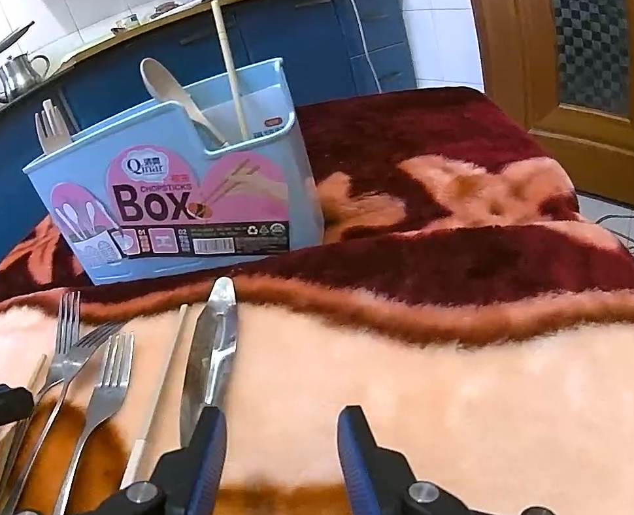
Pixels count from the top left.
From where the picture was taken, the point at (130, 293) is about 25.2 centimetres away.
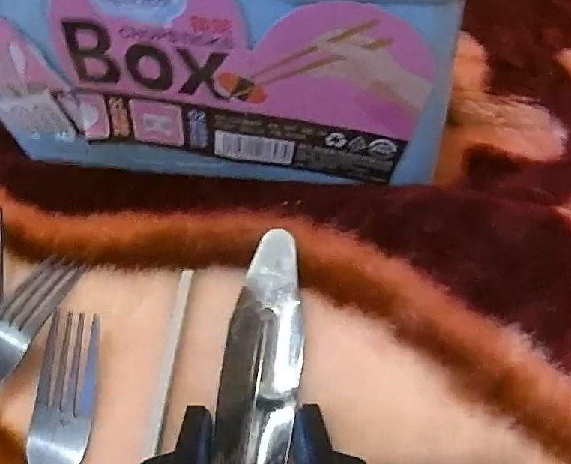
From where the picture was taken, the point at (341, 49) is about 11.3 centimetres away.
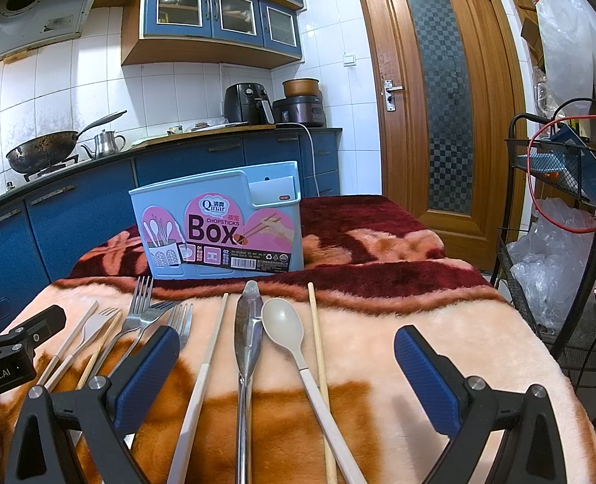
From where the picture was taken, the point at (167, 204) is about 24.4 centimetres away.
